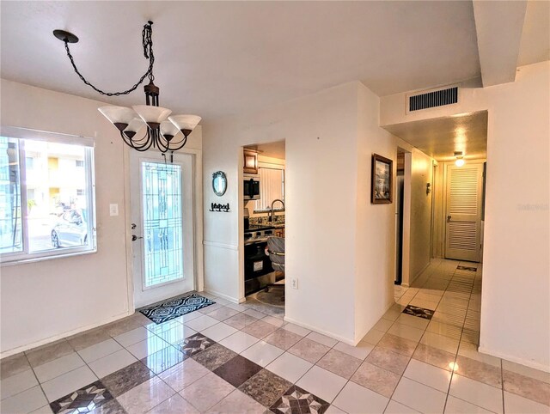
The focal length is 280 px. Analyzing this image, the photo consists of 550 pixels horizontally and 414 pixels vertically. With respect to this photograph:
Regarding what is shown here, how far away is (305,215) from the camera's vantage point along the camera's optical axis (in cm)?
297

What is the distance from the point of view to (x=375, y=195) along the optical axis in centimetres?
290

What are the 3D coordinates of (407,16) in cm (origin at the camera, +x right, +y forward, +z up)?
(78, 163, 112)

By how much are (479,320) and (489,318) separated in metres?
0.82

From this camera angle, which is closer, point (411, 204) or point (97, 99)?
point (97, 99)

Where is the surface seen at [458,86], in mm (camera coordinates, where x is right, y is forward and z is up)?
(1664, 2514, 1095)

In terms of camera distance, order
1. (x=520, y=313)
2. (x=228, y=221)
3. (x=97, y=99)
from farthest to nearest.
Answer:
1. (x=228, y=221)
2. (x=97, y=99)
3. (x=520, y=313)

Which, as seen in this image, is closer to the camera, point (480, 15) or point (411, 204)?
point (480, 15)

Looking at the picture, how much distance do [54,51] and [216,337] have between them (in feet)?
9.02

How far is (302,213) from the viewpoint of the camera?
2996 mm

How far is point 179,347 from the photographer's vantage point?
2611 mm

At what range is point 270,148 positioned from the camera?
4.05 meters

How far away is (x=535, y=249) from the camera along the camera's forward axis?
2227 millimetres

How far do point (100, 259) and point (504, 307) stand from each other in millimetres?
3976

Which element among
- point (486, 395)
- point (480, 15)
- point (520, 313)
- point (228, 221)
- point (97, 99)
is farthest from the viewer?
point (228, 221)

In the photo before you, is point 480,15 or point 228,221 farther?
point 228,221

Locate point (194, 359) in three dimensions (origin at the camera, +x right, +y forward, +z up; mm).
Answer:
(-701, 2418, -1331)

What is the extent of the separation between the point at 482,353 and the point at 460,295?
1582 millimetres

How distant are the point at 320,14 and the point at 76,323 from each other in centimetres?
354

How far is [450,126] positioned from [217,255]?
10.7ft

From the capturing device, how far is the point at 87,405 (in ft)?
6.21

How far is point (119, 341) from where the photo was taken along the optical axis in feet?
8.95

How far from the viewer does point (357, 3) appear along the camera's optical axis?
1.51 metres
